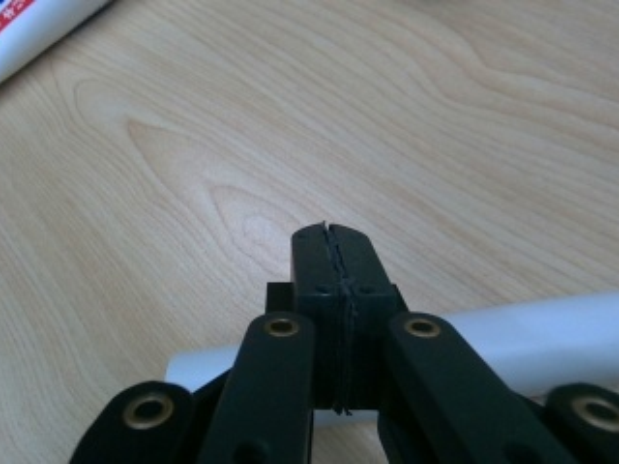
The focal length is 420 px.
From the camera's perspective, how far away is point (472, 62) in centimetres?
18.4

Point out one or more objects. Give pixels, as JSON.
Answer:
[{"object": "white toothbrush", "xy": [579, 335]}]

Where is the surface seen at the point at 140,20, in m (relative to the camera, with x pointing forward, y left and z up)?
(0.217, 0.089, 0.112)

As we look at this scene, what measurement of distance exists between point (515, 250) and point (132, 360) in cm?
13.3

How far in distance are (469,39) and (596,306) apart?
0.455 feet

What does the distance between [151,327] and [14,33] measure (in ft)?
0.527

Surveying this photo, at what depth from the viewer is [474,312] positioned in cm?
10.8

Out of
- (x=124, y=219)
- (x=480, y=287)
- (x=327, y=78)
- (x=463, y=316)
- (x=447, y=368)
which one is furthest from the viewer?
(x=327, y=78)

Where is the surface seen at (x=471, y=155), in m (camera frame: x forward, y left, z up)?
(0.162, -0.061, 0.029)

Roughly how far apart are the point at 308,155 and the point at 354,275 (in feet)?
0.305

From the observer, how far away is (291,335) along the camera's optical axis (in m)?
0.069

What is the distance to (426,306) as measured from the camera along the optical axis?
5.42 inches

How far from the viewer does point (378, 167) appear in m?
0.163

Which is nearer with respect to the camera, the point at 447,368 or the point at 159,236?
the point at 447,368

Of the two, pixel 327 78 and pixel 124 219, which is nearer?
pixel 124 219

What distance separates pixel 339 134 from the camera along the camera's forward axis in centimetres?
17.2

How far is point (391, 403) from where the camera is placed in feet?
0.238

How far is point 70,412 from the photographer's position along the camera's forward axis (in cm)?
13.0
